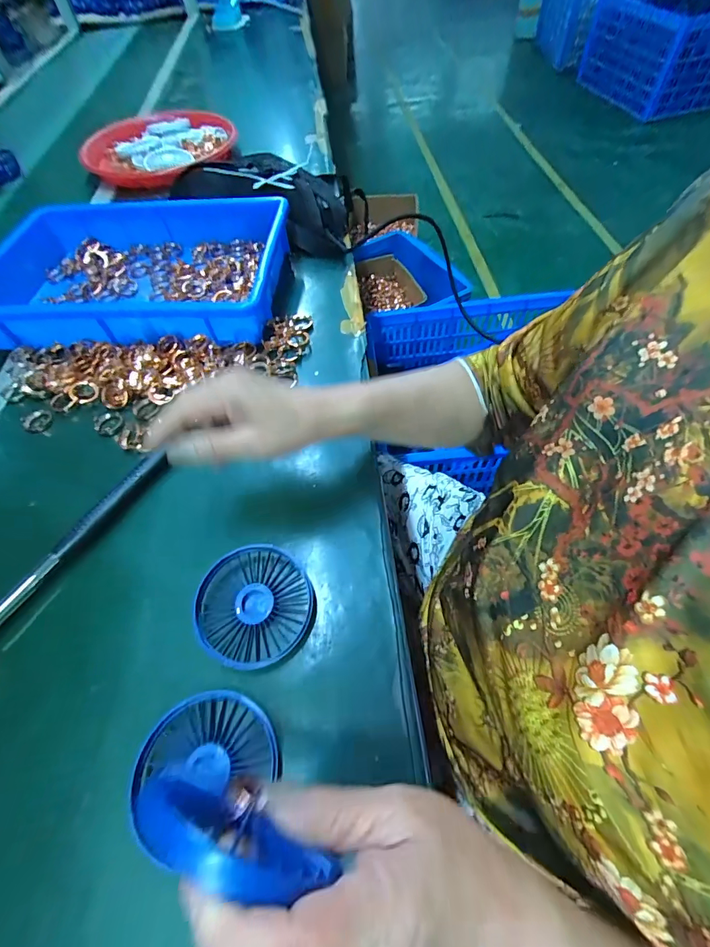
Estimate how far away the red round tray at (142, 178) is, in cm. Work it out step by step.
Endpoints: (81, 165), (237, 134)
Real size ≈ 29.3 cm
Size in pixels = √((237 − 81)² + (165 − 134)²) = 159 px
Focal length ≈ 390 px
Distance from the camera = focal length × real size / size in pixels = 390 × 29.3 / 159 = 71.9 cm
